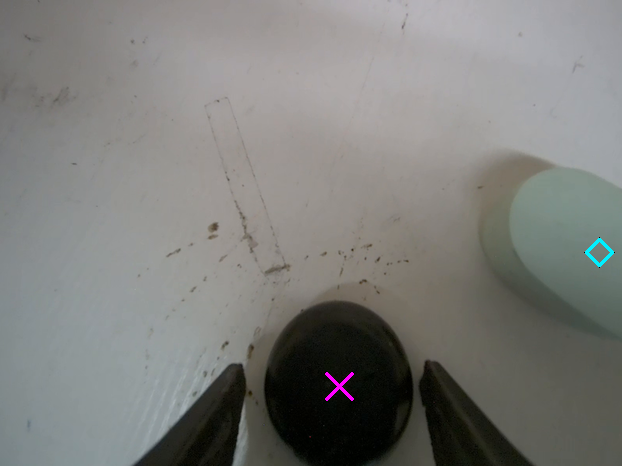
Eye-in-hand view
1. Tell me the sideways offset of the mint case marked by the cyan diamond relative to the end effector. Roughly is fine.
Should be 8cm to the right.
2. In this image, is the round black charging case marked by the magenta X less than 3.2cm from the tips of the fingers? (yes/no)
yes
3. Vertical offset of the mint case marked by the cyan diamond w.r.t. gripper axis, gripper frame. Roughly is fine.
Just 4cm up.
